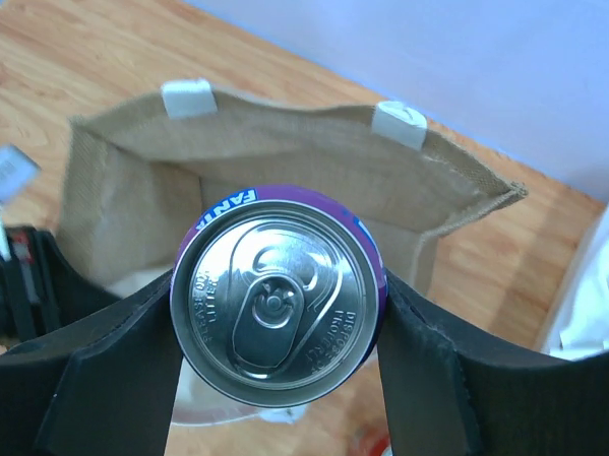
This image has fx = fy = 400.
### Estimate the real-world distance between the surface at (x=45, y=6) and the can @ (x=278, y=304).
Best guess: 75.7 cm.

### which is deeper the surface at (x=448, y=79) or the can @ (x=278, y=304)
Farther: the surface at (x=448, y=79)

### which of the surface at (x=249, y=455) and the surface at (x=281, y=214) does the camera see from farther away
The surface at (x=249, y=455), I'd say.

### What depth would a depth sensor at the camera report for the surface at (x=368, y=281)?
It's 11.0 cm away.

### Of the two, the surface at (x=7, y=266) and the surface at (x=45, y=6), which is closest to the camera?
The surface at (x=7, y=266) is closest.

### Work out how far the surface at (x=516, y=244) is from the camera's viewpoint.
It's about 53.9 cm away.

